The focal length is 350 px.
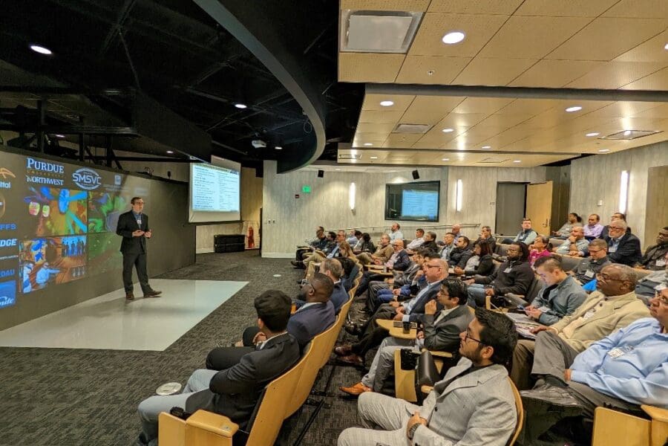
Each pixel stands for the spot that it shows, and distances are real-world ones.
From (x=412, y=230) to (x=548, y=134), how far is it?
6.04 metres

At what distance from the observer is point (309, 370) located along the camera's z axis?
88.6 inches

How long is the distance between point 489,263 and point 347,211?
24.3ft

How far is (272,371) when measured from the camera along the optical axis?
5.82 feet

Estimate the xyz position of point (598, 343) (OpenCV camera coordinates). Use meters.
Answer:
(1.82, 0.83, 2.38)

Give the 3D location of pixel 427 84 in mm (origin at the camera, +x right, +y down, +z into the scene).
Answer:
(1153, -1713, 4297)

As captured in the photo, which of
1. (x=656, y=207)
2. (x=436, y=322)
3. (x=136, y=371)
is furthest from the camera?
(x=656, y=207)

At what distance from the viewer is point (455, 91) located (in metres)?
4.38

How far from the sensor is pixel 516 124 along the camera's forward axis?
5793 millimetres

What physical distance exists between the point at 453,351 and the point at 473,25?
257cm

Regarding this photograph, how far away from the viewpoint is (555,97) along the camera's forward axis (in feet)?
14.5

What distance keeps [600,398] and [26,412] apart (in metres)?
3.92

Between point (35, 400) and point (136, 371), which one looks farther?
point (136, 371)

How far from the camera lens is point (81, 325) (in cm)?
455

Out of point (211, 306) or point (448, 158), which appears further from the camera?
point (448, 158)

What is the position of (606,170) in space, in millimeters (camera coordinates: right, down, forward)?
(6851, -1318, 8742)

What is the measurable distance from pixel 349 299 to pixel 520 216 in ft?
35.1

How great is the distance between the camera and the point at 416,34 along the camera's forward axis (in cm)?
299

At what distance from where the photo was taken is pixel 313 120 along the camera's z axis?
565 centimetres

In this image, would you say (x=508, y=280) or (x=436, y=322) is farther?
(x=508, y=280)

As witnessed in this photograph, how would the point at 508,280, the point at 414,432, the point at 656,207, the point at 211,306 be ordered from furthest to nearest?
the point at 656,207 > the point at 211,306 > the point at 508,280 > the point at 414,432

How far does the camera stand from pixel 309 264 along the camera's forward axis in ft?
23.8

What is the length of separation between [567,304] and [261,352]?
300cm
